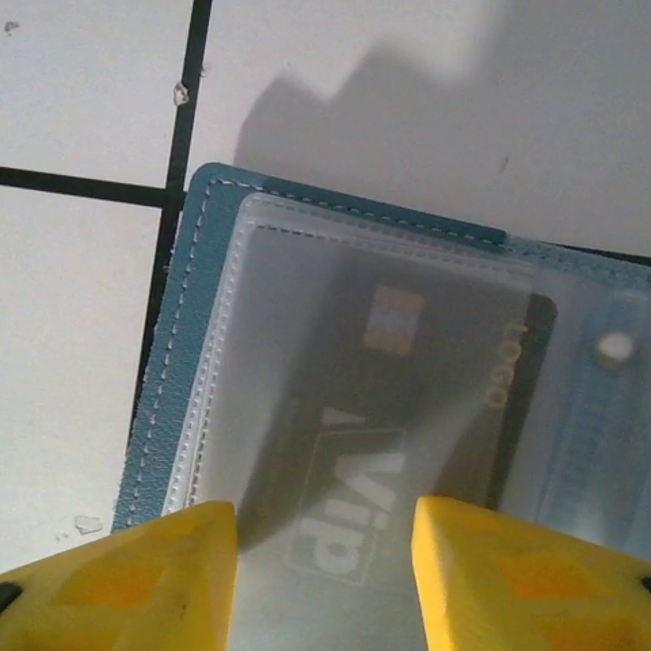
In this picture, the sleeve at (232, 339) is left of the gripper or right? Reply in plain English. In this image, the sleeve at (232, 339) sits on the gripper's left.
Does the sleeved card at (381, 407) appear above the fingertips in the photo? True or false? True.
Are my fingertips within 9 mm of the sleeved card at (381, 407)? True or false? False
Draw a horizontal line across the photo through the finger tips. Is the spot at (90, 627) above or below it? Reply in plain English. In the photo, the spot at (90, 627) is below the finger tips.
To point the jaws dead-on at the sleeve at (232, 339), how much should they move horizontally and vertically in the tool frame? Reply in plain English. To center the sleeve at (232, 339) on the tool axis, the gripper moves 17 mm left and 25 mm up.
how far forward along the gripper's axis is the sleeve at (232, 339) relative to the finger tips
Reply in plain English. Ignoring sideways offset, the sleeve at (232, 339) is ahead of the fingertips along the gripper's axis by 23 mm.
